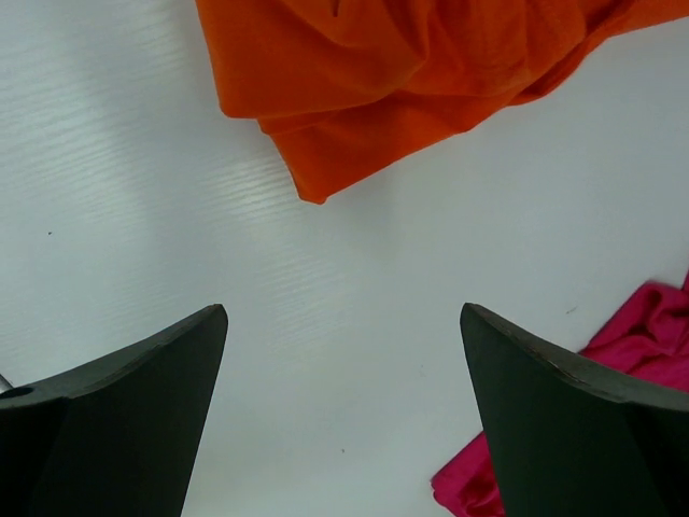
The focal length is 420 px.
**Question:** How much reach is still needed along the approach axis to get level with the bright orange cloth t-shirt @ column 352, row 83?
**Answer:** The bright orange cloth t-shirt @ column 352, row 83: 9.4 centimetres.

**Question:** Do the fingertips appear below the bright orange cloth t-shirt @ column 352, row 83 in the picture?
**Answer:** Yes.

